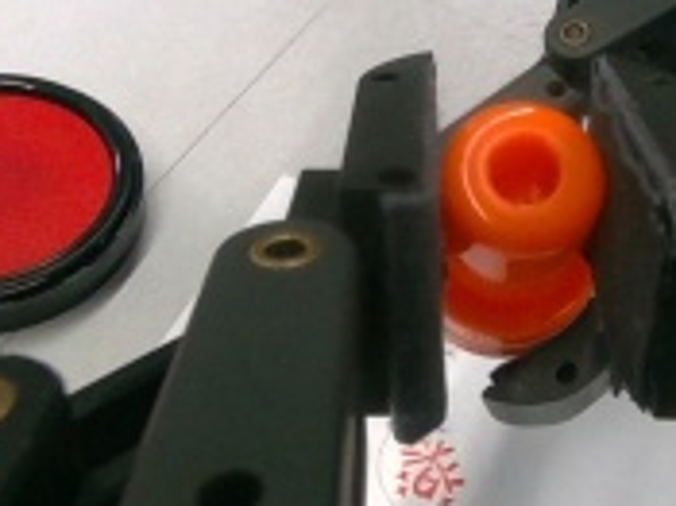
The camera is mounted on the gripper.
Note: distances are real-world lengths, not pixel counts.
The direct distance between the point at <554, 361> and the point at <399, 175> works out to 1.7 inches.
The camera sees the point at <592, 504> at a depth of 7.3 inches.
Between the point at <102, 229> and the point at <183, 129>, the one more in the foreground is the point at <102, 229>.
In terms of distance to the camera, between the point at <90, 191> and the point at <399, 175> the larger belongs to the point at <90, 191>.
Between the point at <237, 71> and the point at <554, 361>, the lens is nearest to the point at <554, 361>.
